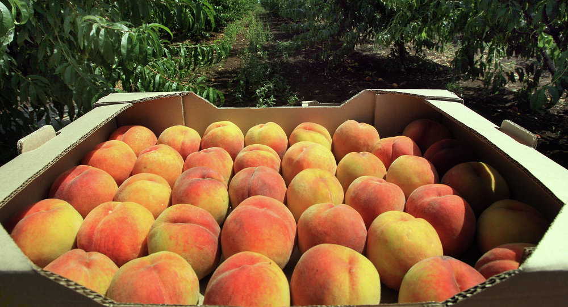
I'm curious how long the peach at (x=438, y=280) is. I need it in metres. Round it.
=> approx. 0.07m
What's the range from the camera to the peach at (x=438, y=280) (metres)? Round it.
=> approx. 0.37m
